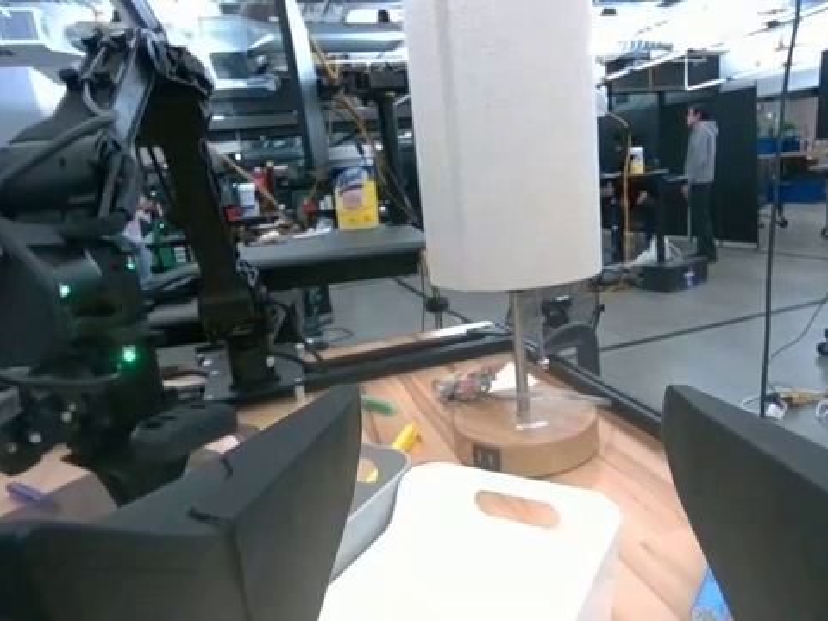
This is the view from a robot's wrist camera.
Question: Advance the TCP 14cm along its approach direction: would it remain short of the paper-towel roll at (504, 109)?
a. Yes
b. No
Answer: a

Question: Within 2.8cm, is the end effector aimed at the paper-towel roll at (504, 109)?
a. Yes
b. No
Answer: b

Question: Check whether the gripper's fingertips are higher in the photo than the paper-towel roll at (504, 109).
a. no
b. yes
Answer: a

